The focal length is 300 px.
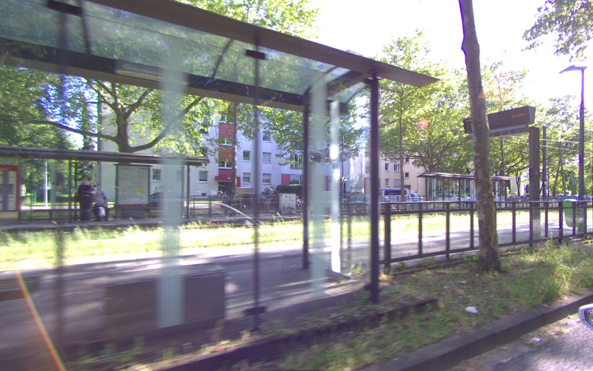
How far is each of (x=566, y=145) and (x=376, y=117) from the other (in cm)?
4710

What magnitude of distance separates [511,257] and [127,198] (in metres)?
13.5

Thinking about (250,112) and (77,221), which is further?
(77,221)

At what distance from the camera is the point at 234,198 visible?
585 inches

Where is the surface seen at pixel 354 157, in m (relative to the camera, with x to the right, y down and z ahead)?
(8.37, -4.29, 45.55)

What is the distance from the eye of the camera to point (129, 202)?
13.1 meters

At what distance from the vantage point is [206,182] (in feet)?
120

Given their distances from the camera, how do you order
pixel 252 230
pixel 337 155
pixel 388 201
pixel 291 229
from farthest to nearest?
1. pixel 291 229
2. pixel 252 230
3. pixel 388 201
4. pixel 337 155

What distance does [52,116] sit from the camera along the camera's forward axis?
1895 millimetres

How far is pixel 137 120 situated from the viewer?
26.5 metres

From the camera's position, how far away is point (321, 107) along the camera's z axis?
9.63 ft

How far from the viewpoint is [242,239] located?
8321 mm

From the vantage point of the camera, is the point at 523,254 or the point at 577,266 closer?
the point at 577,266

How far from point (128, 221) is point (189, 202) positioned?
3.41 metres

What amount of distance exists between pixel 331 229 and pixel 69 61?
119 inches

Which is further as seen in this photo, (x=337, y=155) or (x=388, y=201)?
(x=388, y=201)

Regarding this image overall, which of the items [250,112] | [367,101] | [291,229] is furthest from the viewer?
[291,229]

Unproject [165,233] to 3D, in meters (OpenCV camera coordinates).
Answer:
(-3.59, 1.18, 8.17)

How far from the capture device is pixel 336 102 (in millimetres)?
3756

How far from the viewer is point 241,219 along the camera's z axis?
12.3m

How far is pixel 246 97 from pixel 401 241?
199 inches

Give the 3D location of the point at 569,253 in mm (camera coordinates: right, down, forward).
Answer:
(5169, 1211, 5811)

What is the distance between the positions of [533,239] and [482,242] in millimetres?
3478
